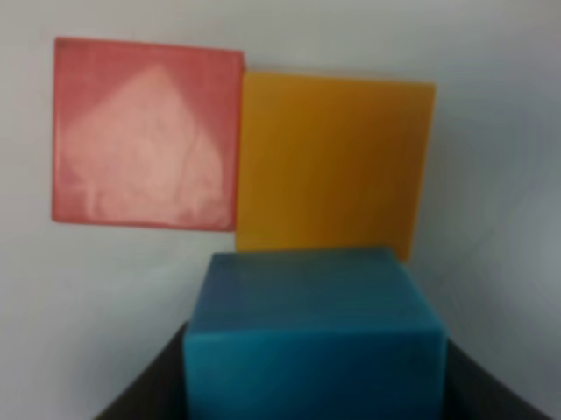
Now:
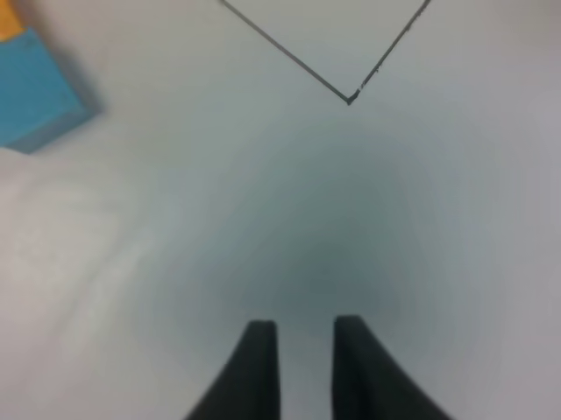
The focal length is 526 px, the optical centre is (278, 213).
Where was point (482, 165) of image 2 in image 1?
out of view
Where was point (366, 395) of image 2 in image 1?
on the gripper
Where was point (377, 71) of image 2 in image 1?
out of view
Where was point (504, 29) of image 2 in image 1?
out of view
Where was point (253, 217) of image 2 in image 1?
out of view
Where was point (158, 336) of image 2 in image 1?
out of view
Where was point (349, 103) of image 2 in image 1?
out of view
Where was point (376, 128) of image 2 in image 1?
out of view
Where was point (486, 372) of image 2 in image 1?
out of view
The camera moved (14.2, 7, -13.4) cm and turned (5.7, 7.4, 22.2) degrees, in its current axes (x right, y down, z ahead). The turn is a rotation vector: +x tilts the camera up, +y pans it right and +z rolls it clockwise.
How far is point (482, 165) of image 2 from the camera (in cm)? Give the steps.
Match in image 1: out of view, so can't triangulate
Estimated depth ≈ 32.0 cm
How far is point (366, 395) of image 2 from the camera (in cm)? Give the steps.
Match in image 1: it moves with the camera, so can't triangulate
Estimated depth ≈ 8.4 cm
